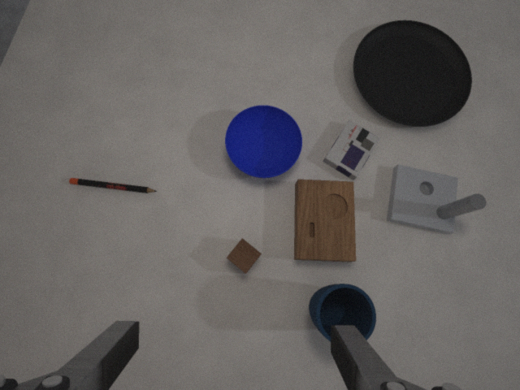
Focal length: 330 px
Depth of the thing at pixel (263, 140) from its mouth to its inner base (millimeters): 29
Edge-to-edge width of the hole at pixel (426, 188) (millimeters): 19
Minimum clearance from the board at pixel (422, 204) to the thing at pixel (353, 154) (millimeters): 38
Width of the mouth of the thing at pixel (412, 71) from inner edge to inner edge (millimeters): 168
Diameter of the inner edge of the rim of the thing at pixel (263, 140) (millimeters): 98
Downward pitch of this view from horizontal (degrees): 76
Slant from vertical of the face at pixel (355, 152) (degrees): 90
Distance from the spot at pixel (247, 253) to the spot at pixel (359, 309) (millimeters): 141
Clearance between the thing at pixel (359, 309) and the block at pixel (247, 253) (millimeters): 77
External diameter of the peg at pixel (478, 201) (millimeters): 18
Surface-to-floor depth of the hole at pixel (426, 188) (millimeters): 11
